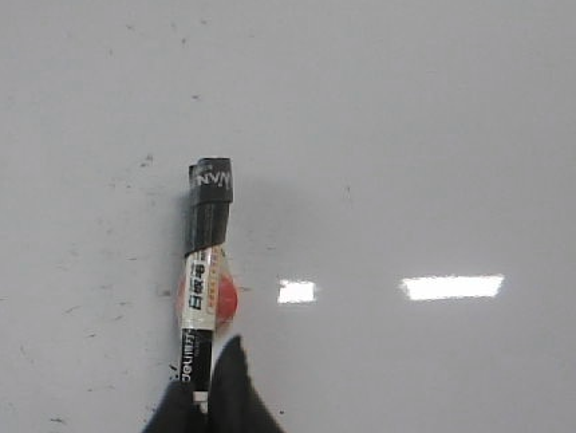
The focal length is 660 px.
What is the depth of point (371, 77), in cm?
33.5
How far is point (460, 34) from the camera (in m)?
0.34
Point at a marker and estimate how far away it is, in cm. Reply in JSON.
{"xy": [209, 177], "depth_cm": 30.1}
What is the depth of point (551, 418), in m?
0.32
